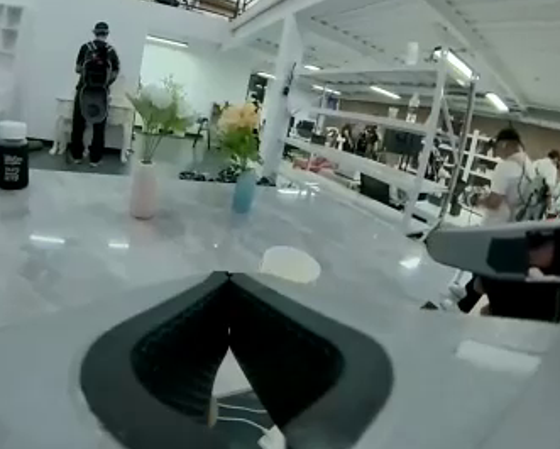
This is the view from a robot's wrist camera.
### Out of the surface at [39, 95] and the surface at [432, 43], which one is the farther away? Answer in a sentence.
Ranking the surface at [39, 95] and the surface at [432, 43] by depth, the farther comes out as the surface at [432, 43].

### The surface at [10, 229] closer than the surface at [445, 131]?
yes

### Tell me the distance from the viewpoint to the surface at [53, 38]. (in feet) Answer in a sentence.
Looking through the camera, the surface at [53, 38] is about 5.9 feet away.

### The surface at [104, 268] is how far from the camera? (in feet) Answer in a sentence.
Seen from the camera, the surface at [104, 268] lies at a depth of 1.2 feet.

